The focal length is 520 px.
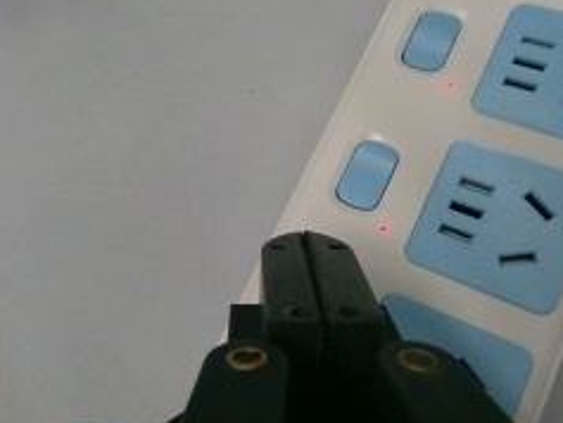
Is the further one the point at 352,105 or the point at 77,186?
the point at 77,186

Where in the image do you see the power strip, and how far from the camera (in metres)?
(481, 174), 0.127 metres

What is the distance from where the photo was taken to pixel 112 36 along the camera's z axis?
0.20 meters

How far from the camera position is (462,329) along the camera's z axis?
0.12m

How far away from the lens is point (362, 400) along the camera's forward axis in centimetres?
7.3

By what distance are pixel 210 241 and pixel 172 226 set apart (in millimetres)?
15

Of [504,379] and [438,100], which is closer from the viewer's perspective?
[504,379]

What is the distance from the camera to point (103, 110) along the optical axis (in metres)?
0.19

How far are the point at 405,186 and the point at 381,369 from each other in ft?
0.23

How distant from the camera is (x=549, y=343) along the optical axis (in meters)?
0.11

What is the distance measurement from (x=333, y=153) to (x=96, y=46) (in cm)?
12.1

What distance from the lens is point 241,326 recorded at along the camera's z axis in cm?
8.4

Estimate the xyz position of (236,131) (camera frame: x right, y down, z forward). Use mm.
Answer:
(-16, -27, 178)

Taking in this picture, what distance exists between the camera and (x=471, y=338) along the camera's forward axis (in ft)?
0.38

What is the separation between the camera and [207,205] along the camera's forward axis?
0.560 ft

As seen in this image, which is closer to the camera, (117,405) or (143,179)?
(117,405)

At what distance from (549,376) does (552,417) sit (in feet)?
0.10

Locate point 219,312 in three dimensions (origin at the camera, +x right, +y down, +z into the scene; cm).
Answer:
(-1.9, 3.1, 15.7)
